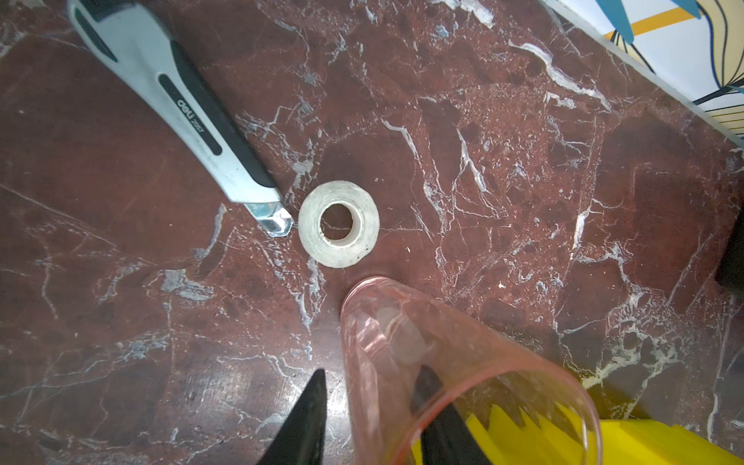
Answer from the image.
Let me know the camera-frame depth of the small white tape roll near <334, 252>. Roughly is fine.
17 centimeters.

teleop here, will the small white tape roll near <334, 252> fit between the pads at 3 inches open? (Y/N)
Y.

